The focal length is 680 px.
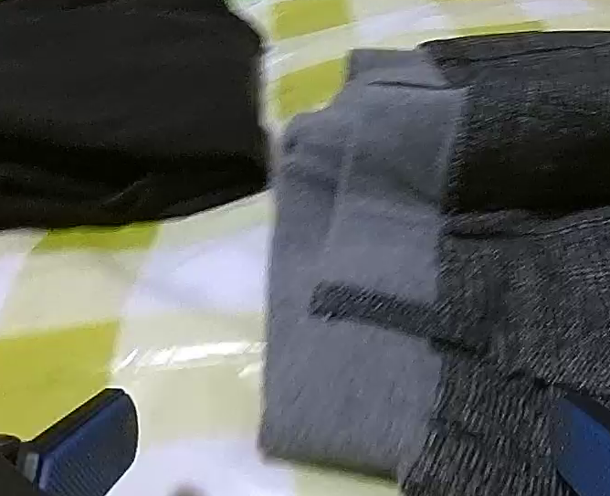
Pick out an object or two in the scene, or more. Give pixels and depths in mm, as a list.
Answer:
- lighter grey waistband [367, 228]: 238 mm

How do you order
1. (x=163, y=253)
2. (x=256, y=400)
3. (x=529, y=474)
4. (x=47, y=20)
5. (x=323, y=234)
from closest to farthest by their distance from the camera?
1. (x=529, y=474)
2. (x=256, y=400)
3. (x=323, y=234)
4. (x=163, y=253)
5. (x=47, y=20)

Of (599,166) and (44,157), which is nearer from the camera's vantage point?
(599,166)

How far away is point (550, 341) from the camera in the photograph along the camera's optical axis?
0.19 metres

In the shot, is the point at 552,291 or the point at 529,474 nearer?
the point at 529,474

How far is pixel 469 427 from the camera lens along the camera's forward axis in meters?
0.17

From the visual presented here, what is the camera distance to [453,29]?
1.320 ft

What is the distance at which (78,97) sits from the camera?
30.9 centimetres

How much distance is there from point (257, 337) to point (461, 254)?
7.3 cm

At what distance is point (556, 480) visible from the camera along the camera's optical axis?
0.15 metres

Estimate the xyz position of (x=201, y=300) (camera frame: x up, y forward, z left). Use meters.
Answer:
(-0.019, 0.239, 0.037)

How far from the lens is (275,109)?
1.228 ft

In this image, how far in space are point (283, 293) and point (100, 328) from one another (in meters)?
0.07

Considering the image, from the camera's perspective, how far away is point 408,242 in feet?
0.76

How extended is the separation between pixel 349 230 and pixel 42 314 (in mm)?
117

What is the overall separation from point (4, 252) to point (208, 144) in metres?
0.10

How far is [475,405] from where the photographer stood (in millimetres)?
171

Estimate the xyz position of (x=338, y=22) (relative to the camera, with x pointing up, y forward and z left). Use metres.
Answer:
(0.154, 0.449, -0.022)
